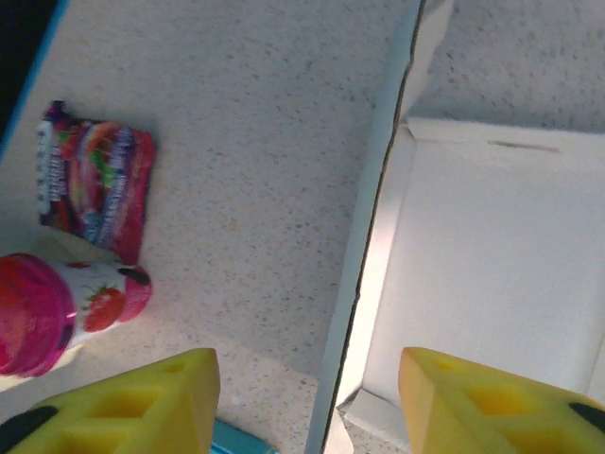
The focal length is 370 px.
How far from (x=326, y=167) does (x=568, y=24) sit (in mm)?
164

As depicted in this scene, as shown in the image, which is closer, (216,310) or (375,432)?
(375,432)

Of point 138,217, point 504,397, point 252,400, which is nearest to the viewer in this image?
point 504,397

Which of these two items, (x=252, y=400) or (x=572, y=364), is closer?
(x=572, y=364)

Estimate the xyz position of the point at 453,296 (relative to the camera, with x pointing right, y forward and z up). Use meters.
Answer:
(0.097, 0.241, -0.043)

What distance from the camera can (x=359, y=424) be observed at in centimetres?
26.9

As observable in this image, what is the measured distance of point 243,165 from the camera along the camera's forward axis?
0.306m

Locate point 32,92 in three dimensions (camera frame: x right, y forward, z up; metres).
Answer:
(-0.317, 0.427, 0.162)

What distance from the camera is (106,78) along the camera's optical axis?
372mm

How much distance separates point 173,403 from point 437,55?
0.249 m

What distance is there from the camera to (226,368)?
32.5 cm

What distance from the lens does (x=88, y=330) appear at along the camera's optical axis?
0.300 metres

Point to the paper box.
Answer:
[492, 256]

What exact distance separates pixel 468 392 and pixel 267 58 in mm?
283

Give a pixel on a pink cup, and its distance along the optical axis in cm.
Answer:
(47, 313), 26.1 cm

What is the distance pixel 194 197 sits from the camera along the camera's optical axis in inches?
13.00

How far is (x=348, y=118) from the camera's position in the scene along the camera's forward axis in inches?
10.42

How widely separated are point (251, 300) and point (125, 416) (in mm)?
237

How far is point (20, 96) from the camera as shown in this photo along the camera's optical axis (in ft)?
1.496
